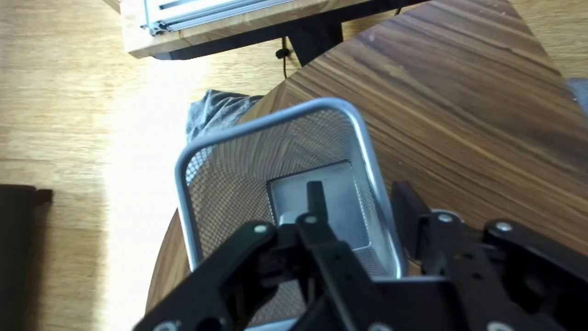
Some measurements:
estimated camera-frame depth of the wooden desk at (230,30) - 21.3 inches
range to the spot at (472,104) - 9.6 inches
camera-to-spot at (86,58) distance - 59.1 inches
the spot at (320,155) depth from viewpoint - 10.4 inches
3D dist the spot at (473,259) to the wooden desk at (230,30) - 21.0 inches
